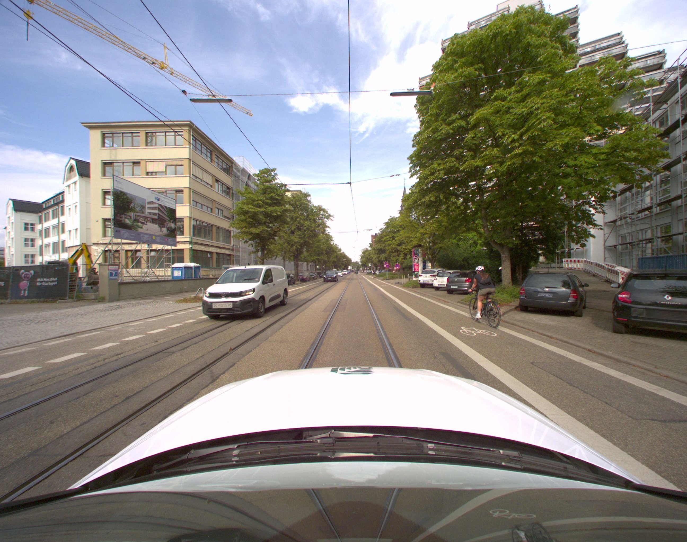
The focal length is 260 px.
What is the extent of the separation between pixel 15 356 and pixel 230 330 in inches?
151

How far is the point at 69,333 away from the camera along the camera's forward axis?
7.03m

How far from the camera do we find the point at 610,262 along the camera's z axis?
72.3 feet

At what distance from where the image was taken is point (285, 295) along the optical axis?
11682mm

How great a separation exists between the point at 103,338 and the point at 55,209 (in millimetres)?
83751

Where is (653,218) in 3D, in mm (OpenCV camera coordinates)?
(18573, -3040, 15630)

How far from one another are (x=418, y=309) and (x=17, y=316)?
48.7 ft

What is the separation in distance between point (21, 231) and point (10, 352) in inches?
3769

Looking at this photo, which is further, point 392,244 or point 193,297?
point 392,244

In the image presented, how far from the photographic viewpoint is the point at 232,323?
765 cm

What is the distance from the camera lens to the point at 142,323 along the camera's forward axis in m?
8.32

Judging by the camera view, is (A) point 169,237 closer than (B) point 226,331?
No

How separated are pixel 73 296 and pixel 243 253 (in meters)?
32.6

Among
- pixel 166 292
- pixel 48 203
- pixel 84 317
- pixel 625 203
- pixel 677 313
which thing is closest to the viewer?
pixel 677 313

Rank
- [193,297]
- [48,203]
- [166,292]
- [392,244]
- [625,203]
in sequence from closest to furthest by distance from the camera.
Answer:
[193,297], [166,292], [625,203], [392,244], [48,203]

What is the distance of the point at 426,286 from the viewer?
2347 cm

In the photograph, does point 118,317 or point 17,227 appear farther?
point 17,227

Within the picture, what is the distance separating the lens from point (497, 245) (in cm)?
1362

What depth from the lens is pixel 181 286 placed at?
18.9 metres

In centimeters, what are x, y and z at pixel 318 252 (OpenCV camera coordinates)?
(-639, -370, 5614)

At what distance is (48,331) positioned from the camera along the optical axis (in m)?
7.39

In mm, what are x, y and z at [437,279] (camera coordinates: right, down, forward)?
(6459, 727, 18645)

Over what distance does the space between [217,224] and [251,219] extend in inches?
913
